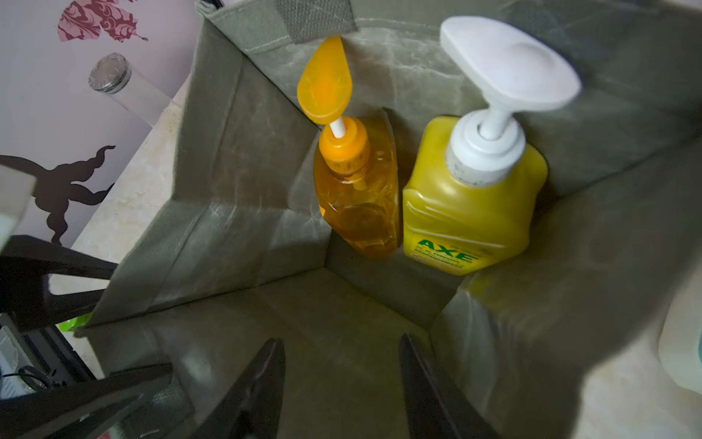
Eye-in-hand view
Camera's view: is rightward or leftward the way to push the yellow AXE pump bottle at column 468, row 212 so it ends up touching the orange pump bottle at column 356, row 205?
leftward
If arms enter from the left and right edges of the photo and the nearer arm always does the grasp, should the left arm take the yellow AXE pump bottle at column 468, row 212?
no
